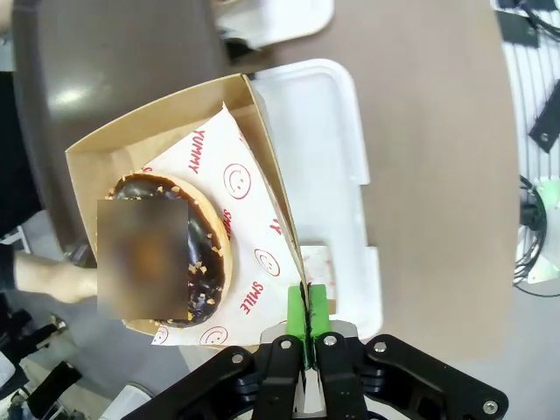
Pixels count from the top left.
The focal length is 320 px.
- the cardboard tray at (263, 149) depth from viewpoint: 17 cm
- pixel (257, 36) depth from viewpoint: 39 cm
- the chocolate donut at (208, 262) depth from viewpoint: 15 cm
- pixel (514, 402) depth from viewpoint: 100 cm
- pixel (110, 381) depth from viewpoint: 272 cm
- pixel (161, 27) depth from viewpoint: 26 cm
